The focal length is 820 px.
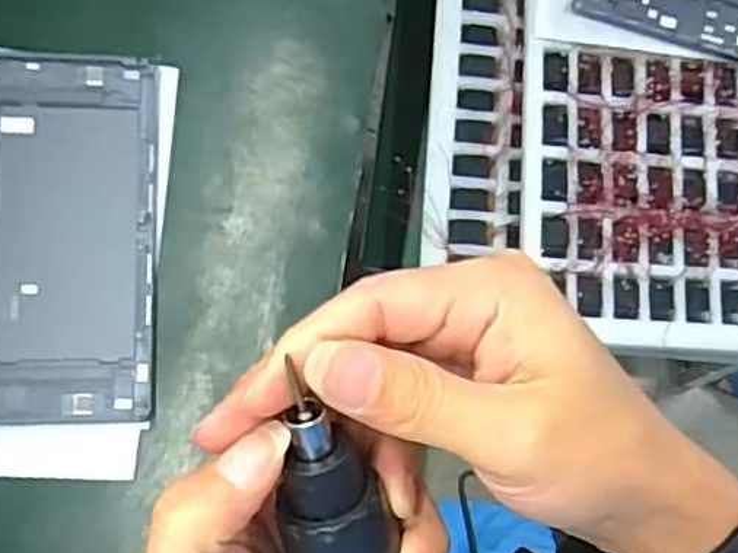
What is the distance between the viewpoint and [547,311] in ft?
0.683

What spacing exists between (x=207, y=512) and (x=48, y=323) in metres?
0.410

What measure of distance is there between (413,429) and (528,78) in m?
0.672

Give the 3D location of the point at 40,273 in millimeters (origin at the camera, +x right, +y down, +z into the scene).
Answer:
(-217, 1, 571)

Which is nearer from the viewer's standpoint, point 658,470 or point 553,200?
point 658,470

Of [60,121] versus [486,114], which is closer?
[60,121]

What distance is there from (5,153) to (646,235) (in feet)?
1.769

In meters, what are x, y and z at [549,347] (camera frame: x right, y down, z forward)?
(0.047, 0.019, 0.206)

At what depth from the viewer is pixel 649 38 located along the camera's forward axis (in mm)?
817

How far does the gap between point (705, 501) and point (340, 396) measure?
11.3 centimetres

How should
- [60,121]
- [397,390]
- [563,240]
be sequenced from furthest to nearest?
[563,240] → [60,121] → [397,390]

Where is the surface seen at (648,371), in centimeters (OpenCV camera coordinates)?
(46.4, 15.7, 130.7)

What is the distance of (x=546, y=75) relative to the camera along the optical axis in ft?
2.660

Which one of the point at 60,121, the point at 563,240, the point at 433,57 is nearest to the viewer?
the point at 60,121

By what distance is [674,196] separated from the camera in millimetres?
778

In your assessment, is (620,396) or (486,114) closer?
(620,396)

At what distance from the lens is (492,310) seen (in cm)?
20.7

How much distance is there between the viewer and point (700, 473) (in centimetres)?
22.5

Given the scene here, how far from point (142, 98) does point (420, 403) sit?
0.468 meters

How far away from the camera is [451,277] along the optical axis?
0.210 meters

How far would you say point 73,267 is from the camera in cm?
57.3

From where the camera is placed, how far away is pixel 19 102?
0.607 metres

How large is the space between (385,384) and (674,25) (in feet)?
2.427
